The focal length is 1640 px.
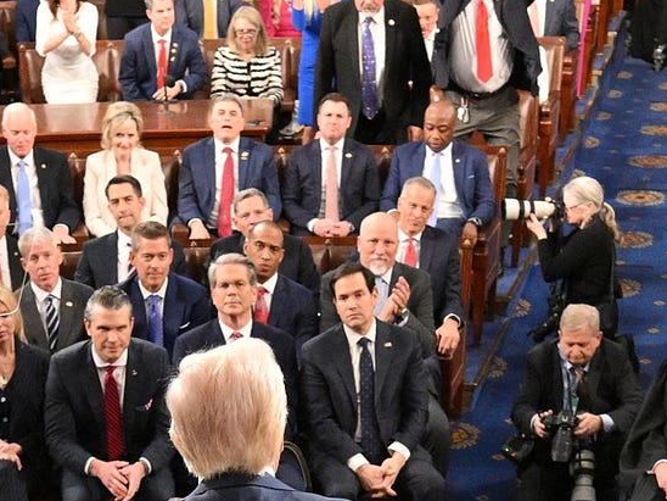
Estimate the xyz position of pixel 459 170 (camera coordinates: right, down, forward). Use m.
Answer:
(0.51, -0.33, 6.81)

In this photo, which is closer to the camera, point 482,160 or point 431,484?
point 431,484

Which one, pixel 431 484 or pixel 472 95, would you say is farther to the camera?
pixel 472 95

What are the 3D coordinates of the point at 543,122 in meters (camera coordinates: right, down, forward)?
(1.04, -0.63, 8.30)

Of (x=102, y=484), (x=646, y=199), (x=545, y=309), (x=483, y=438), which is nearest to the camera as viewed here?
(x=102, y=484)

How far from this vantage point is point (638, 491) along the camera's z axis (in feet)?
16.4

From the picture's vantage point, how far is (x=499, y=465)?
592 centimetres

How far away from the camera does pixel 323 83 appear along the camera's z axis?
7.60m

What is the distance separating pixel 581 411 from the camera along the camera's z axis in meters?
5.57

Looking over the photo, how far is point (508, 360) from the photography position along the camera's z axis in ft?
22.2

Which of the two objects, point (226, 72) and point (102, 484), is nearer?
point (102, 484)

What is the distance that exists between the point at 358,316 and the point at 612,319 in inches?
63.7

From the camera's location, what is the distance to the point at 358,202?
22.3ft

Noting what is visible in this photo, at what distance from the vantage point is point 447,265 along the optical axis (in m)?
6.11

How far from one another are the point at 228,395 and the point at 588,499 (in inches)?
141

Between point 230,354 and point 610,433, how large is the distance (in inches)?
140

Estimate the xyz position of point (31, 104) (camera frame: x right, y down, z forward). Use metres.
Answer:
(-1.53, -0.74, 8.23)

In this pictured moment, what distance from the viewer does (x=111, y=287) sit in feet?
17.1

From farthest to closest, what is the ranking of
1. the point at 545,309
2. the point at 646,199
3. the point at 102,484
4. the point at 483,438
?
1. the point at 646,199
2. the point at 545,309
3. the point at 483,438
4. the point at 102,484

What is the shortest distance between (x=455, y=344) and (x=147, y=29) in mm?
3021

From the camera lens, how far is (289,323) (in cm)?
569

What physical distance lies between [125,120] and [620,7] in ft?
20.7

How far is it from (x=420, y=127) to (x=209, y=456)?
538cm
